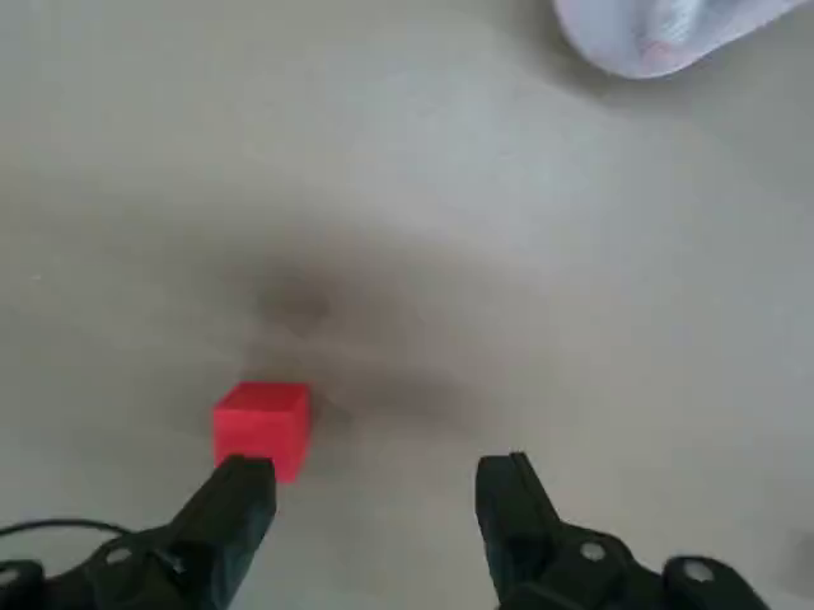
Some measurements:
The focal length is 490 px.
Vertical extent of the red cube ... 4 centimeters
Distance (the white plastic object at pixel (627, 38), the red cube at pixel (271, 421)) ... 22 centimeters
